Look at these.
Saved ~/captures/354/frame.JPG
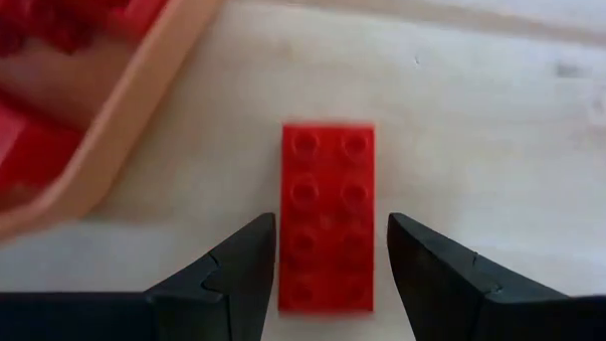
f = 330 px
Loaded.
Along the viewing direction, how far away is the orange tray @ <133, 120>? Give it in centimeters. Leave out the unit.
11.0

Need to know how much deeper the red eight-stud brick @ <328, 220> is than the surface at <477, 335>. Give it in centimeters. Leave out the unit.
5.3

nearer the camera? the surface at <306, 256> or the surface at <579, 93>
surface at <306, 256>

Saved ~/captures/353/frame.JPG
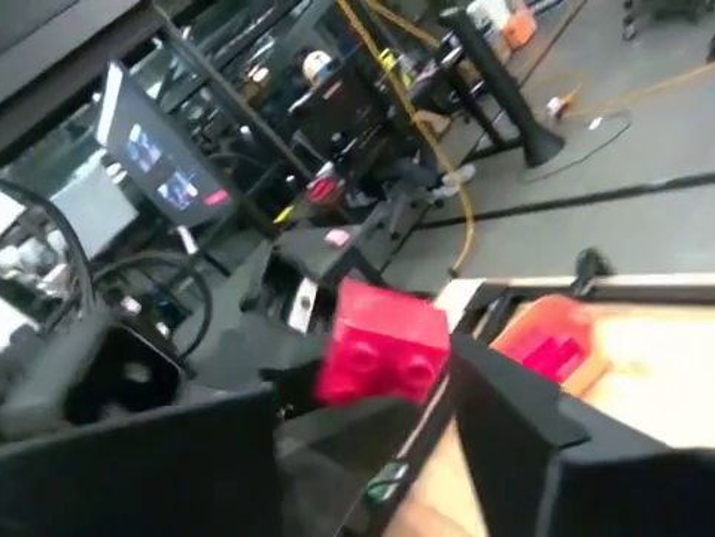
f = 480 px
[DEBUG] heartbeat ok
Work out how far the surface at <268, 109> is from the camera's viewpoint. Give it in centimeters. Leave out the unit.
355.4

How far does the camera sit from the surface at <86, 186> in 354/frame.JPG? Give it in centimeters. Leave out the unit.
10.3

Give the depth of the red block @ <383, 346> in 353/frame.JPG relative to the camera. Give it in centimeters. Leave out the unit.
14.3

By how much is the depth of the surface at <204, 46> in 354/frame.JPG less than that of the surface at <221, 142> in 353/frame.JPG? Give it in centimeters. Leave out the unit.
346.3

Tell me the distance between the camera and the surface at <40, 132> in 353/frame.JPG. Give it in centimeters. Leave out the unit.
311.3

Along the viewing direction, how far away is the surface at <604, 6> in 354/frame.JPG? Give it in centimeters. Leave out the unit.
13.9

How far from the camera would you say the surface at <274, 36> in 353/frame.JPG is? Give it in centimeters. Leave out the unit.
369.1

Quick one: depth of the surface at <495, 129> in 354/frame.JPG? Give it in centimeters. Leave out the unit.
13.4

